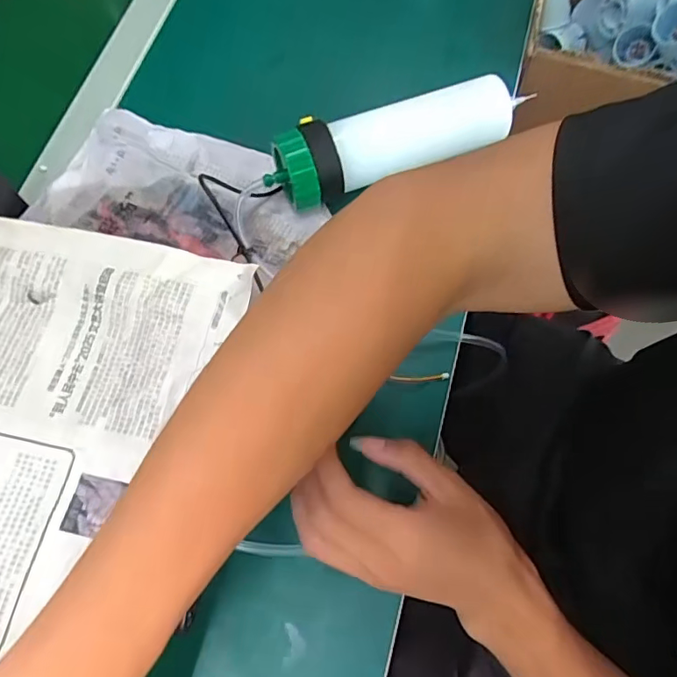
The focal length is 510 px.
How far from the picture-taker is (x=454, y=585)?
282mm

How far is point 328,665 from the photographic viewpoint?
321 millimetres

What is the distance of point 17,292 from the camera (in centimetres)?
30.6

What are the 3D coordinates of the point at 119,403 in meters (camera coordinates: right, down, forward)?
(-0.122, 0.036, 0.284)

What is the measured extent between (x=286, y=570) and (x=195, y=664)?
0.245ft

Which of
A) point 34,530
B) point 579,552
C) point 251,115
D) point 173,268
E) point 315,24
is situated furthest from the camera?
point 251,115

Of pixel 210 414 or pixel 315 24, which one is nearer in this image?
pixel 210 414

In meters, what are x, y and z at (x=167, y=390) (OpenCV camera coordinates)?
(-0.096, 0.029, 0.284)

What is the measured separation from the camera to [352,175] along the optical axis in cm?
42.5

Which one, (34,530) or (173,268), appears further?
(173,268)

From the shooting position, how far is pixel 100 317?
301 millimetres

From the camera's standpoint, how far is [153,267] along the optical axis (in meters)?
0.307

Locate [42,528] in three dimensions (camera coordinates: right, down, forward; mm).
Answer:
(-152, 98, 263)

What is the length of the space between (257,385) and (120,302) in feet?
0.491

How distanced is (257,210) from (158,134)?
12.1cm

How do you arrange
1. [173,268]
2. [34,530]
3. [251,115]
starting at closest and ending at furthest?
[34,530] → [173,268] → [251,115]

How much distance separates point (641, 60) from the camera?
0.694 metres

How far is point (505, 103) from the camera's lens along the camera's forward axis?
0.431m

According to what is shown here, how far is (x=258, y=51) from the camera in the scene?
0.747 metres

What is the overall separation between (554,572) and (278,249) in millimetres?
343

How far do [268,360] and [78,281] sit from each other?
0.579ft

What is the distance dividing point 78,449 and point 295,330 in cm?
16.1

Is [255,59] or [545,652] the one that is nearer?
[545,652]
